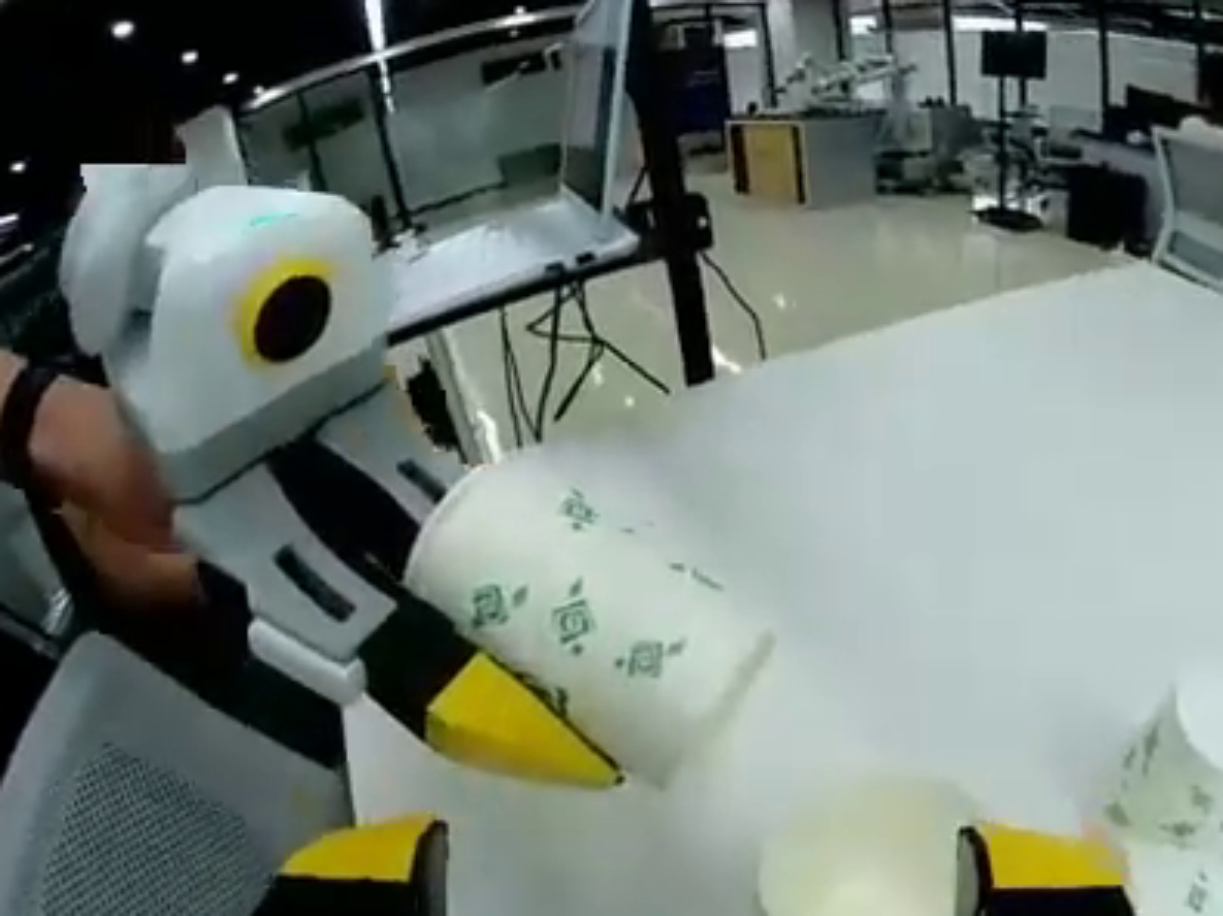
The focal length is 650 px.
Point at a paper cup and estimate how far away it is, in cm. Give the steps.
Pixel: (626, 635)
Edge pixels: (528, 675), (640, 543)
Span in pixels = sqrt((640 - 528)**2 + (675 - 543)**2) = 173 px
Actual span ~ 4.2 cm
Depth = focal length * actual span / span in pixels = 650 * 4.2 / 173 = 15.8 cm
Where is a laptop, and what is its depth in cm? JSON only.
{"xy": [456, 276], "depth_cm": 53.9}
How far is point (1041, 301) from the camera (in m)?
0.716
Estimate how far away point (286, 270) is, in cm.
11.5
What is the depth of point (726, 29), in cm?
497.7
